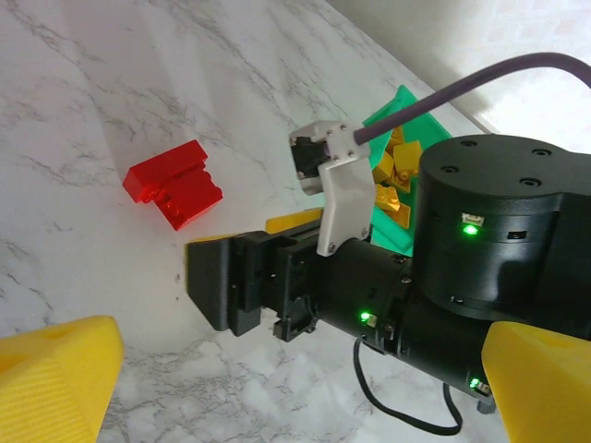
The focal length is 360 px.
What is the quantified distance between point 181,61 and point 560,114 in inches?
28.27

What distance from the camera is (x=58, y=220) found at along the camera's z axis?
0.840ft

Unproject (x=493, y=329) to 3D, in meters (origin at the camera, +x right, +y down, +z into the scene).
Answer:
(0.052, 0.028, 0.093)

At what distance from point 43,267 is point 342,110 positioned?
0.383 metres

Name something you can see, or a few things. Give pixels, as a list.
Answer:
- purple cable (496, 70)

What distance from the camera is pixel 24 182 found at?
0.828 ft

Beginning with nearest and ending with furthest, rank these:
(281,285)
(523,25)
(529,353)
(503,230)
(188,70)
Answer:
(529,353), (503,230), (281,285), (188,70), (523,25)

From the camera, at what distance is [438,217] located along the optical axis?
137mm

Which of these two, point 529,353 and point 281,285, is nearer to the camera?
point 529,353

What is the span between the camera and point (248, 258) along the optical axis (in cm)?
19.4

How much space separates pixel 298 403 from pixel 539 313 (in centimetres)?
22.9

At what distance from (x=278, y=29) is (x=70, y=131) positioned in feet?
0.995

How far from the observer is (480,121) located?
74.1 cm

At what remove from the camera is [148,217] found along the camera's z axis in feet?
0.962

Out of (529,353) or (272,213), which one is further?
(272,213)

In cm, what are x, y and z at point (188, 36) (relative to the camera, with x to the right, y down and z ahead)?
(-11.2, -19.5, 38.1)

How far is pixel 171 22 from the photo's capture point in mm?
374

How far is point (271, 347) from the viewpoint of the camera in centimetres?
31.5
